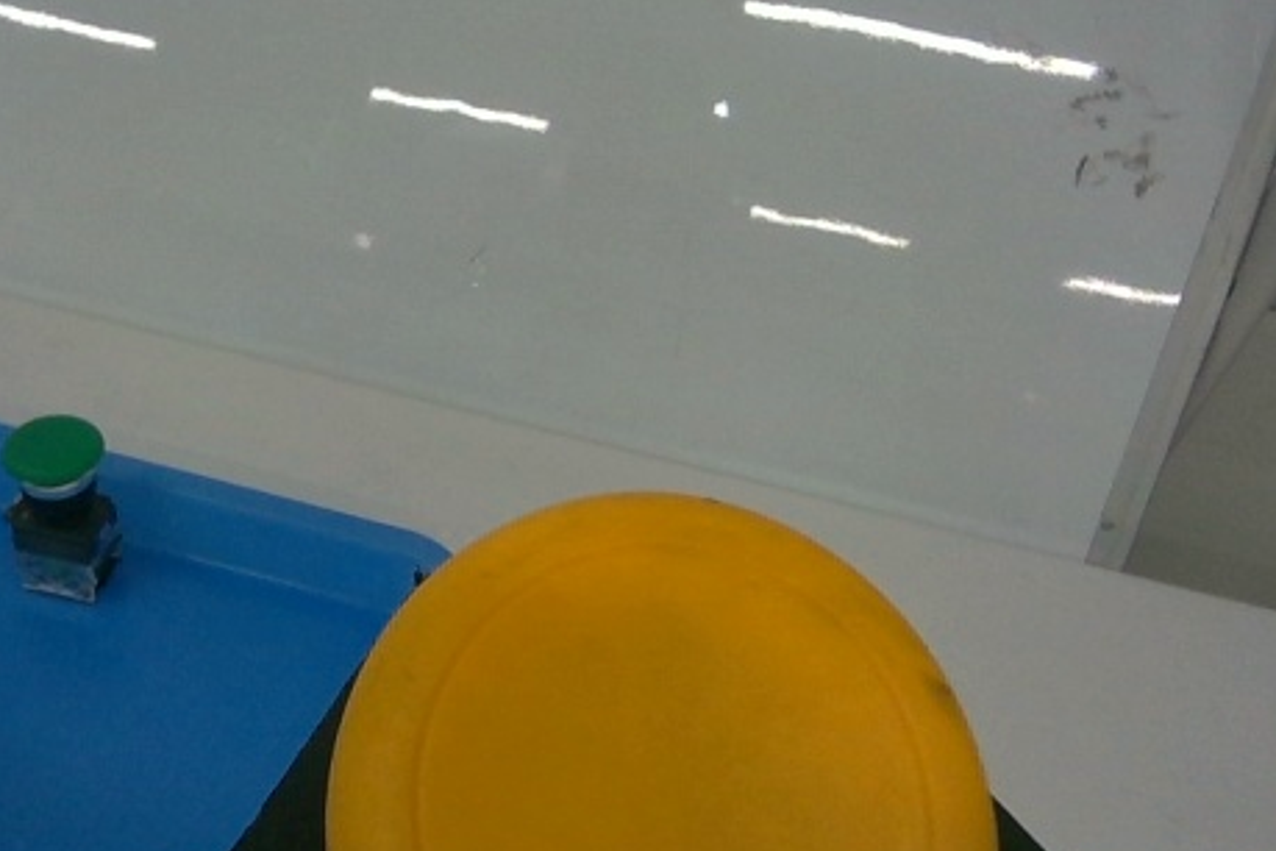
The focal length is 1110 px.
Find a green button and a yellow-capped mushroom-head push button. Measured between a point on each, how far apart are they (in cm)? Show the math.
Green button: pixel (48, 451), depth ~ 43.0 cm
Yellow-capped mushroom-head push button: pixel (654, 771), depth ~ 6.7 cm
Offset across the image ~ 18.2 cm
Depth offset = 43.0 - 6.7 = 36.3 cm
Total distance = sqrt(offset across the image**2 + depth offset**2) = sqrt(18.2**2 + 36.3**2) = 40.6 cm
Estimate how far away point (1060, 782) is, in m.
0.473
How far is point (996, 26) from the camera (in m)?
0.544
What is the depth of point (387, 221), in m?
0.609
